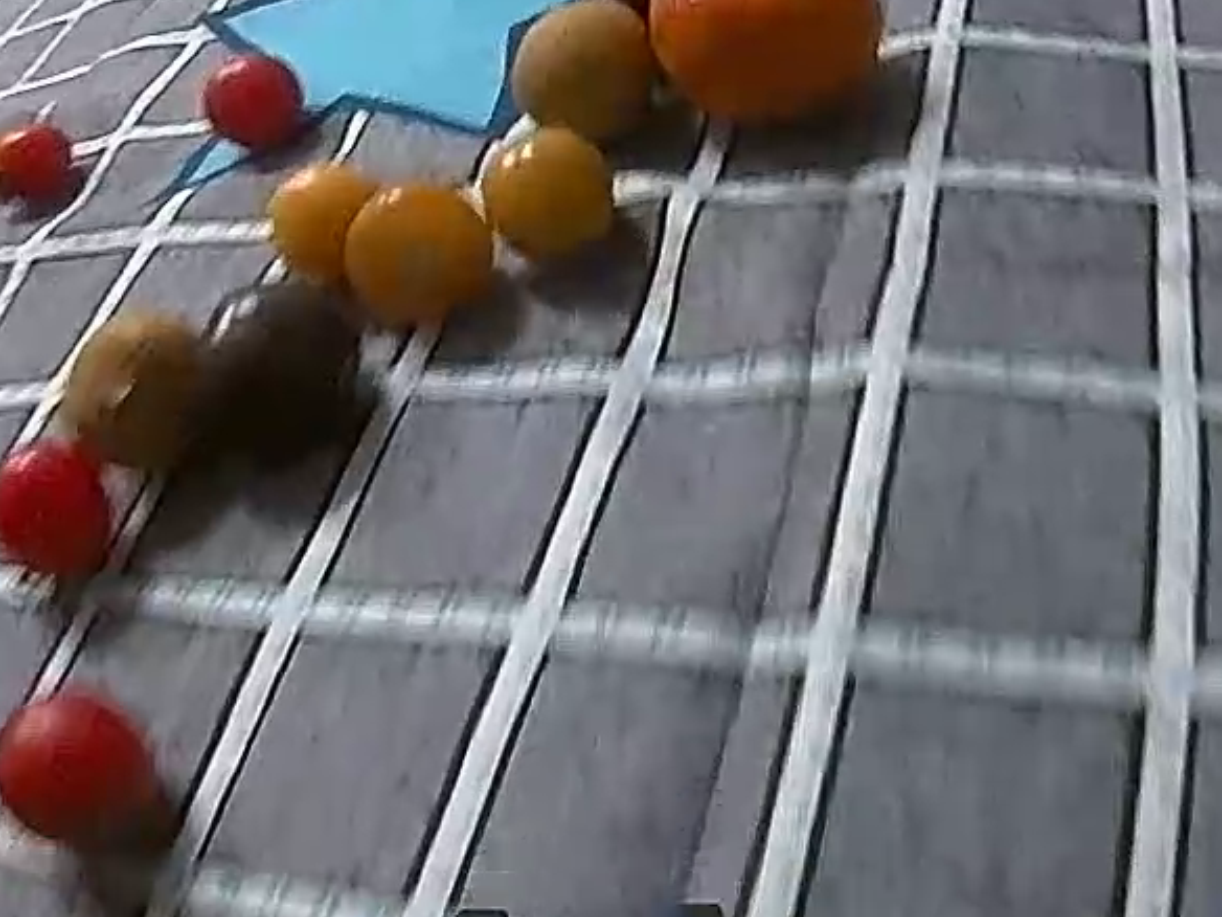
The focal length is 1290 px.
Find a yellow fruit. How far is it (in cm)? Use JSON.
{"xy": [545, 185], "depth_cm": 19.0}
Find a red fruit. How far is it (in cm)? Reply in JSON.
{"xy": [44, 507], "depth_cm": 18.5}
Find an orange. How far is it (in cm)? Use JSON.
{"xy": [766, 15], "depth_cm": 18.7}
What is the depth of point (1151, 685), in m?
0.13
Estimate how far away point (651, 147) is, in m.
0.21
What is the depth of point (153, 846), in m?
0.16
